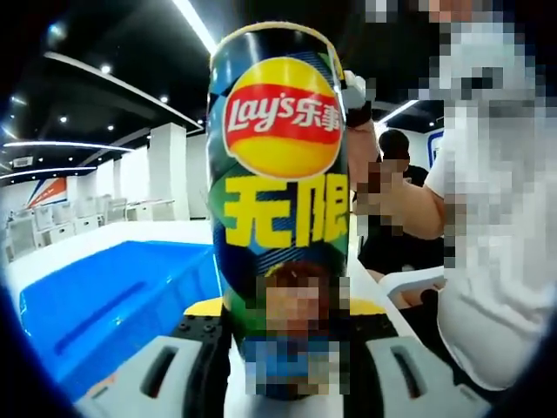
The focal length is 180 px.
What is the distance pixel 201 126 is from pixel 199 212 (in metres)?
2.286

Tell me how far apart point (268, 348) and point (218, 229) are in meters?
0.052

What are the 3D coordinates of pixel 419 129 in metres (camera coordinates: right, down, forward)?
(3.777, -2.338, 3.724)

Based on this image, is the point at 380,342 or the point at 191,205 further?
the point at 191,205

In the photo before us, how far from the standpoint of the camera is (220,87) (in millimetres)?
52

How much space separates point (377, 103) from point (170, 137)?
4.703 m

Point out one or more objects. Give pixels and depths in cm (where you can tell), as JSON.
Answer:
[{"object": "chip container", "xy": [278, 183], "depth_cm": 5.3}, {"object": "blue box", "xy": [114, 301]}]

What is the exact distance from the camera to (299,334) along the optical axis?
58 mm

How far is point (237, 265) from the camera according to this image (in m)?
0.061

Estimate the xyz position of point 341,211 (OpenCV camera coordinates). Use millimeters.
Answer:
(20, -1, 62)

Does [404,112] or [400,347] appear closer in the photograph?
[400,347]

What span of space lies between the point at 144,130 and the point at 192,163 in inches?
69.61

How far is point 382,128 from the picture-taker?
12.996ft

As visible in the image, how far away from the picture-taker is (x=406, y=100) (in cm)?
273.7

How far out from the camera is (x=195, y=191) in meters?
4.449

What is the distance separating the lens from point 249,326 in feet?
0.211

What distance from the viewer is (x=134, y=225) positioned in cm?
67.7

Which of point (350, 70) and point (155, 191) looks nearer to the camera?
point (350, 70)
